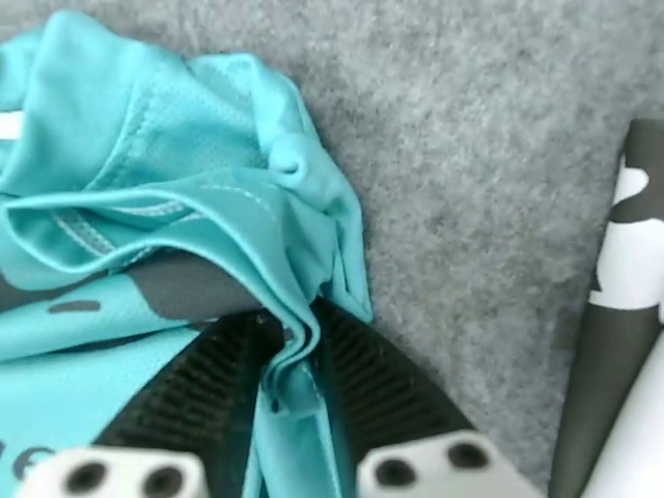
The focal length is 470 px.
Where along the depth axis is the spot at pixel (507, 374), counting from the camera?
It's roughly 0.134 meters from the lens.

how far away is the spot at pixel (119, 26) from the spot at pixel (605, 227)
Looks like 0.127 meters.

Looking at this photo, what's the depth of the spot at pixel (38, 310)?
Roughly 0.115 meters.

